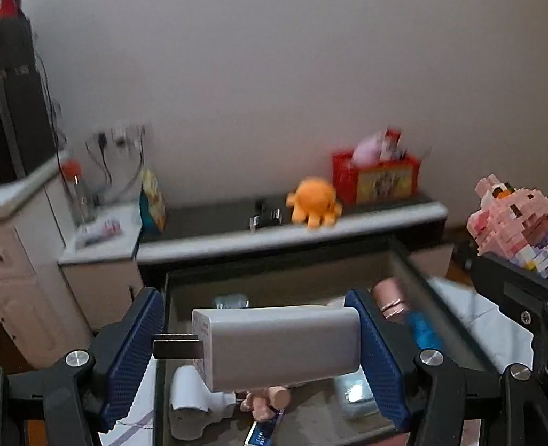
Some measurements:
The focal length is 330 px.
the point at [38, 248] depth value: 85.1 centimeters
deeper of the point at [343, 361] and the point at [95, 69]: the point at [95, 69]
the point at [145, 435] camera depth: 23.2 centimeters
